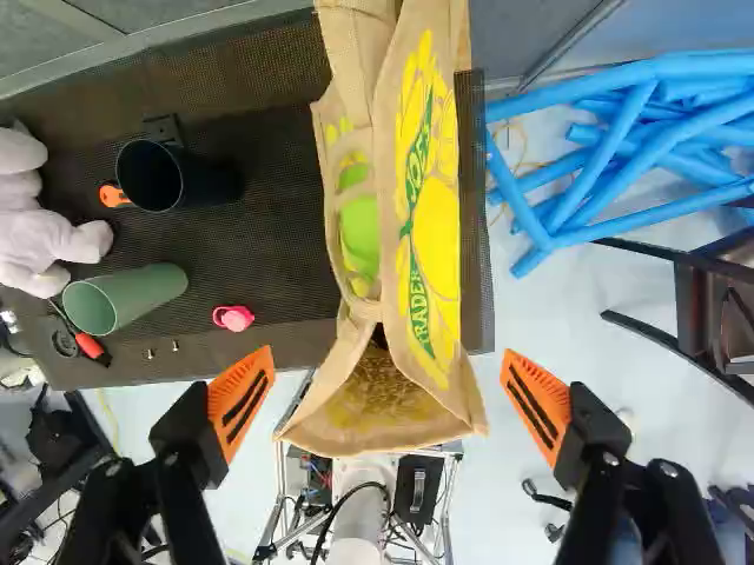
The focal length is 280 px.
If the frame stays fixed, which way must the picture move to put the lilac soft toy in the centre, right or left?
Right

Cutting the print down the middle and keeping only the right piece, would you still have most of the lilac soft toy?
No

